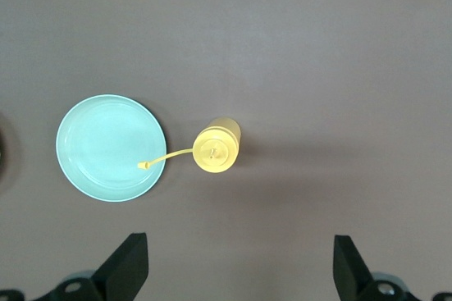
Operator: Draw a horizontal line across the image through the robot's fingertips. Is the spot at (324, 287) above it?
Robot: No.
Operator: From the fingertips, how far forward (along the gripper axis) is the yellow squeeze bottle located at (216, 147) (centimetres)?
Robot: Roughly 26.8 centimetres.
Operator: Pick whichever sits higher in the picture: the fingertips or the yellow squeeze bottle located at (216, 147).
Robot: The yellow squeeze bottle located at (216, 147) is higher in the picture.
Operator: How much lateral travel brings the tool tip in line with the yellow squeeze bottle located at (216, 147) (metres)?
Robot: I'd say 0.052 metres to the left.
